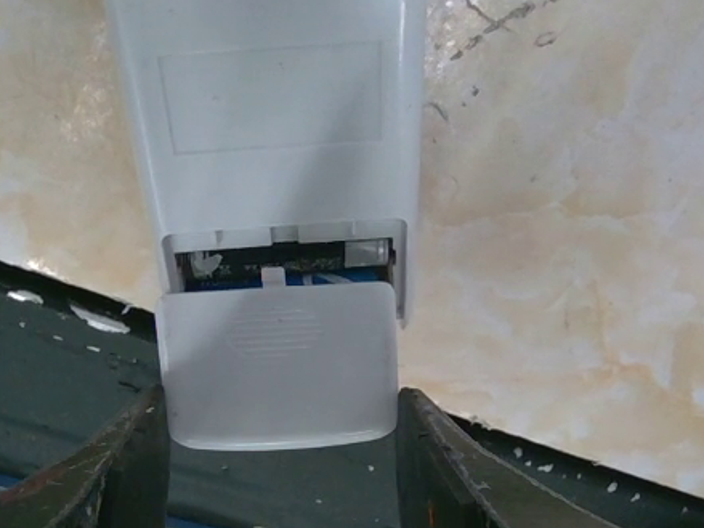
Do you think the point at (597,276) or the point at (10,108) is closer to the camera?
The point at (10,108).
Do you think the point at (165,450) or the point at (687,145) is closer to the camera?
The point at (165,450).
How far are the point at (687,145) and the point at (165,450) from each other? [inches]
5.0 inches.
Determine the distance from the point at (671,108) to the point at (597,276). [inches]
1.7 inches.
Distance, the point at (315,368) to the point at (10,108)? [inches]
3.1 inches.
